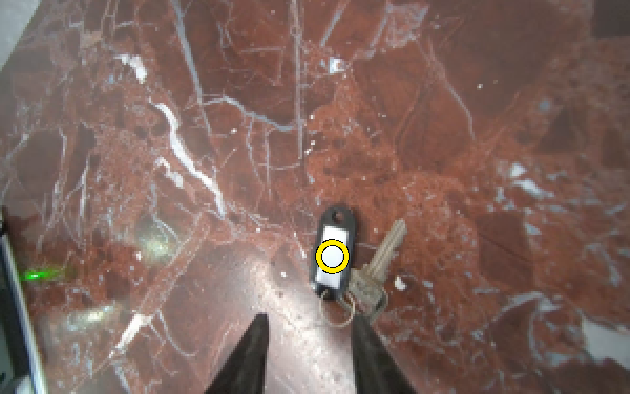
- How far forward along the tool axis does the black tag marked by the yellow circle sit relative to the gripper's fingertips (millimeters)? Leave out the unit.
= 34
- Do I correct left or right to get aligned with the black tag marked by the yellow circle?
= right
